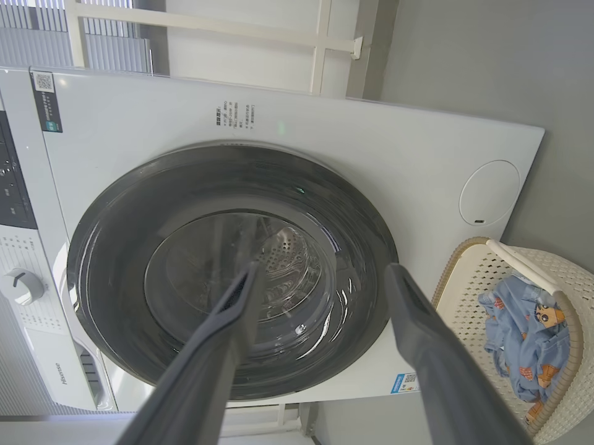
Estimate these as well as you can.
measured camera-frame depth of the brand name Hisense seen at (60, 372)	21 inches
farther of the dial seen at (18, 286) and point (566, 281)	the dial seen at (18, 286)
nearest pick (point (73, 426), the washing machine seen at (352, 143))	the washing machine seen at (352, 143)
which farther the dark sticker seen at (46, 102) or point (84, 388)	point (84, 388)
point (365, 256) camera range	17 inches
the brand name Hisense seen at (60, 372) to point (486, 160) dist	30 inches
